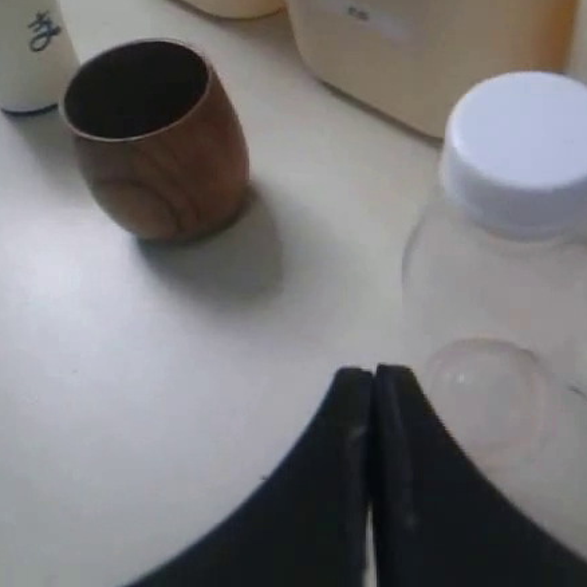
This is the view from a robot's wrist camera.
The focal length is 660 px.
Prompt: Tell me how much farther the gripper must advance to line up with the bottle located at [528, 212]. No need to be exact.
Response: 4 centimeters

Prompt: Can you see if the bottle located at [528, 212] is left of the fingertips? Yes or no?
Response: no

